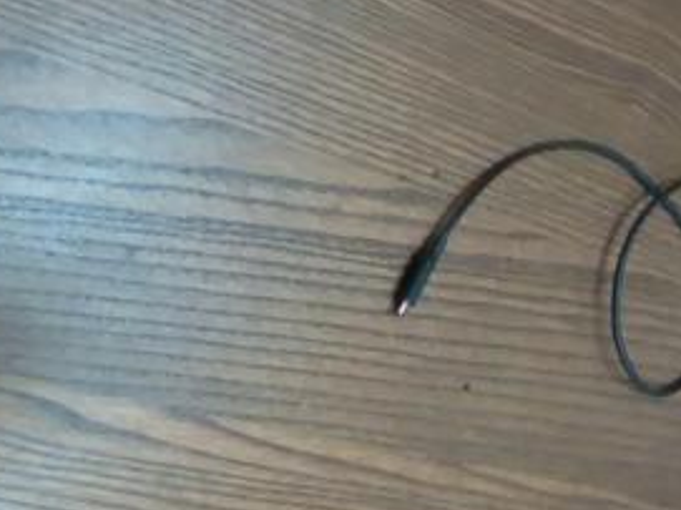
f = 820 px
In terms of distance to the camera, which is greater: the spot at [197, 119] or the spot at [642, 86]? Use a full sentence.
Between the spot at [642, 86] and the spot at [197, 119], the one that lies farther from the camera is the spot at [642, 86].
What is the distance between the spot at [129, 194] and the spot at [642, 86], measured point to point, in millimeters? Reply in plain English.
Straight-line distance, the spot at [129, 194] to the spot at [642, 86]: 284 millimeters.
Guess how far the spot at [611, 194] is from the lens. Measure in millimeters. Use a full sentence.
The estimated depth of the spot at [611, 194] from the camera is 447 millimeters.
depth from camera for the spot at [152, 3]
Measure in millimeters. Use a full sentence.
The spot at [152, 3] has a depth from the camera of 320 millimeters.
